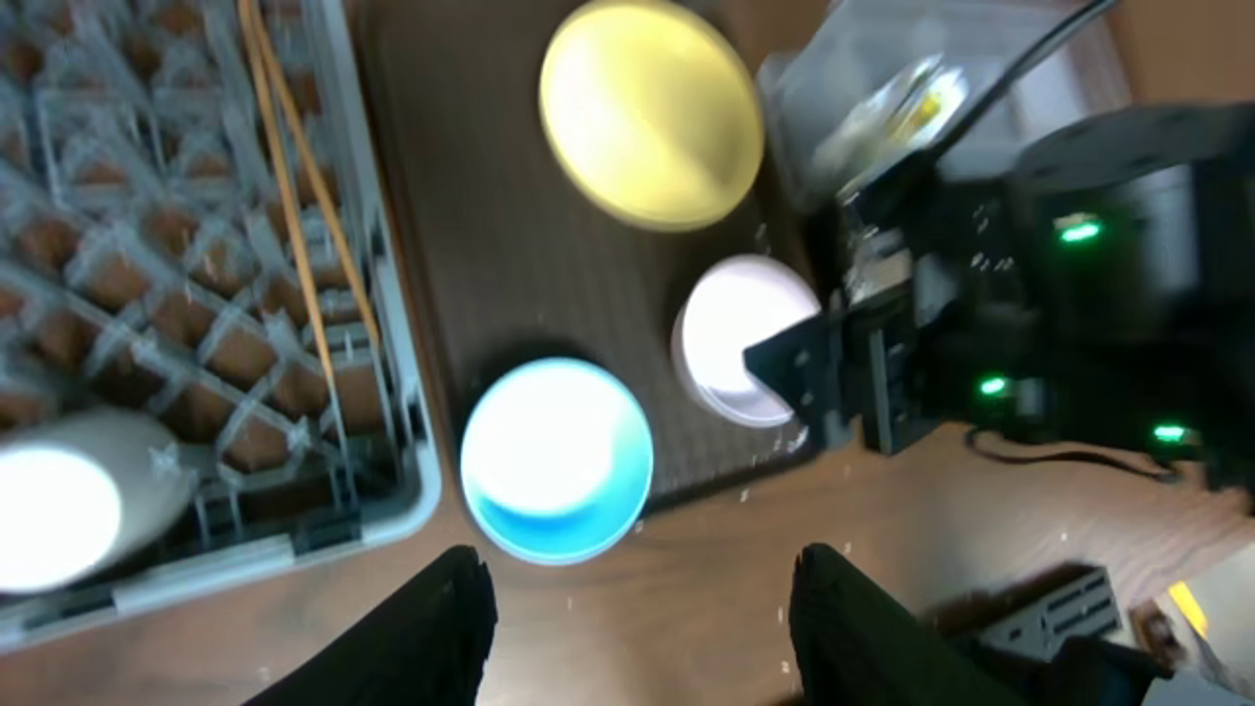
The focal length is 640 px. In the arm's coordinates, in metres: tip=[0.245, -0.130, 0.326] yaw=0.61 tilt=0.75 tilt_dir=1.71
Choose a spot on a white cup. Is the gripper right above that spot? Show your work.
White cup: at (99, 483)
Spot straight below the gripper: (423, 505)
Gap right in the picture ≈ -0.138 m
Gap up in the picture ≈ 0.012 m
Picture right, in the arm's axes = (cos(yaw), sin(yaw)) = (cos(0.61), sin(0.61)) = (0.820, 0.573)
Picture up, in the arm's axes = (-sin(yaw), cos(yaw)) = (-0.573, 0.820)
Move = gap right × picture right + gap up × picture up = -0.138 × (0.820, 0.573) + 0.012 × (-0.573, 0.820) = (-0.120, -0.069) m
Goal = tip + move = (0.245, -0.130) + (-0.120, -0.069) = (0.125, -0.199) m
Length of the move = √((-0.120)² + (-0.069)²) = 0.138 m
Lined up (within 0.02 m)? 0.138 ≥ 0.02, so no
